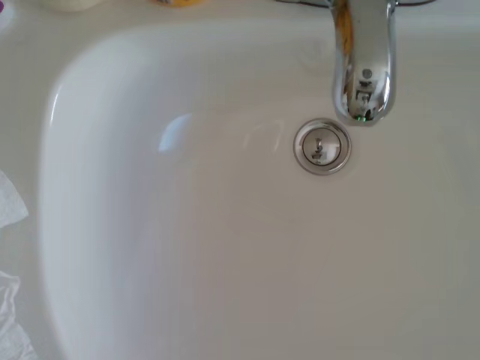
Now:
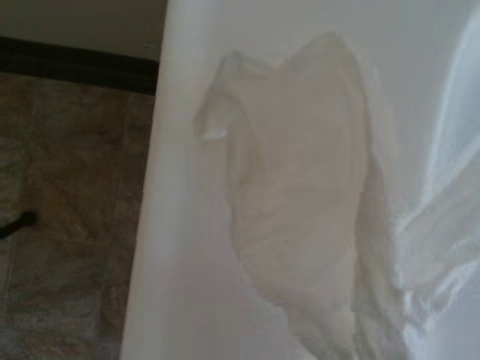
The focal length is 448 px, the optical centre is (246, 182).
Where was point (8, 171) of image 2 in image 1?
out of view
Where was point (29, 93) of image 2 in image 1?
out of view
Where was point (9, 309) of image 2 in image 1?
out of view
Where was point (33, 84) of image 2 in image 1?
out of view
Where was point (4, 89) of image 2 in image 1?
out of view
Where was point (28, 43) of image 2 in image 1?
out of view
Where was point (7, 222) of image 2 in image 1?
out of view
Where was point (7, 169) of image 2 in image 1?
out of view
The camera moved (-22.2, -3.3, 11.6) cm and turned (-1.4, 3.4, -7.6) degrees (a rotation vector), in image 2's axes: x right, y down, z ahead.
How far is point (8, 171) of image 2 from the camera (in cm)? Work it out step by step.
Same point in image 1: out of view, so can't triangulate
Depth ~ 106.4 cm
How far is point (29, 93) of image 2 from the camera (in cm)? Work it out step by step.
Same point in image 1: out of view, so can't triangulate
Depth ~ 106.7 cm
